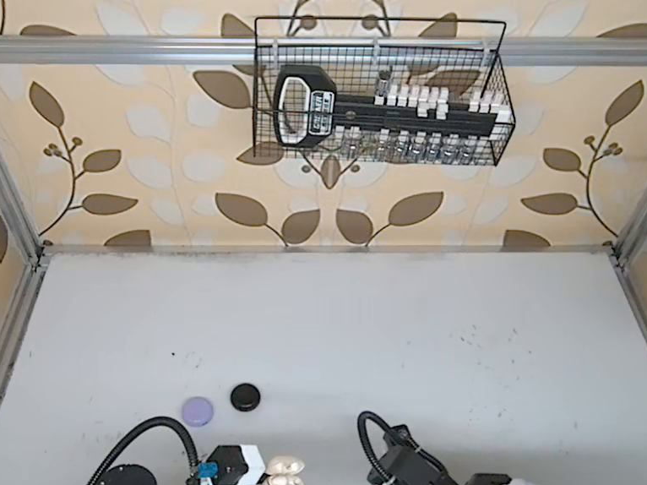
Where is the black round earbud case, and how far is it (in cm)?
(244, 397), 100.3 cm
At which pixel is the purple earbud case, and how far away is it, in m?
(198, 411), 0.991 m
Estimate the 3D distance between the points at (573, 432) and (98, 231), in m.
0.936
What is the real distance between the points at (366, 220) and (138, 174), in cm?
43.9
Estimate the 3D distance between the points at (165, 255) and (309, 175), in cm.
32.7
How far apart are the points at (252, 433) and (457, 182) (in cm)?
58.6
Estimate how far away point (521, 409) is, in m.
1.007
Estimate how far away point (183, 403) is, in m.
1.000
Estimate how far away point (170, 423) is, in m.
0.631
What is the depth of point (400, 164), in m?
1.135
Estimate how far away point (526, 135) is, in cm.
106.4
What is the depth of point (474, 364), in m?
1.060
